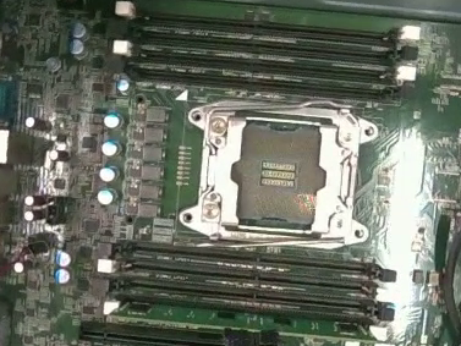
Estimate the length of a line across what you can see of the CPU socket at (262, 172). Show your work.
True size ≈ 8.4 cm
Opposite edges: (200, 169), (356, 177)
Size in pixels = √((356 − 200)² + (177 − 169)²) = 156 px
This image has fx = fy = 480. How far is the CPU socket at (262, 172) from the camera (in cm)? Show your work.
Depth = focal length × true size ÷ size in pixels = 480 × 8.4 ÷ 156 = 25.8 cm
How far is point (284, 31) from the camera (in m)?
0.259
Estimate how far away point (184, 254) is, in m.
0.265
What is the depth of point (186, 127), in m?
0.266
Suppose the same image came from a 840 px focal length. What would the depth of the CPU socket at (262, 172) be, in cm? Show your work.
Depth = focal length × true size ÷ size in pixels = 840 × 8.4 ÷ 156 = 45.2 cm
